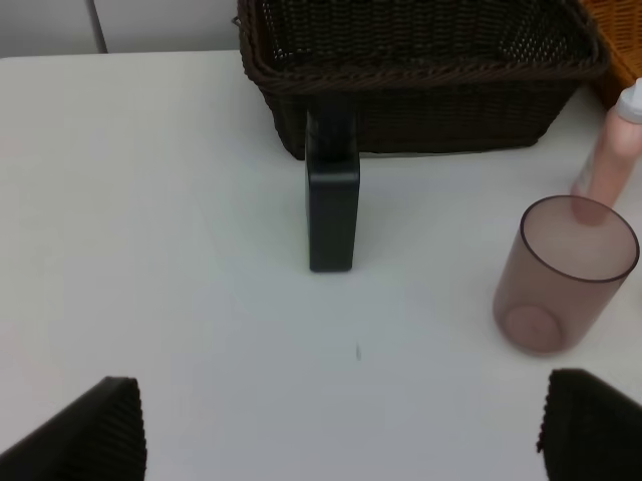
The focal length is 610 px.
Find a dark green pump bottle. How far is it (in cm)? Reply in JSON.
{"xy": [333, 206], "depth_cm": 40.3}
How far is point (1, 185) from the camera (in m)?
0.510
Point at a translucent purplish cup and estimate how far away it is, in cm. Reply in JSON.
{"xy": [567, 276], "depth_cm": 35.1}
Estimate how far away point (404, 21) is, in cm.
60.9
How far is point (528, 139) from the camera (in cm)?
54.8
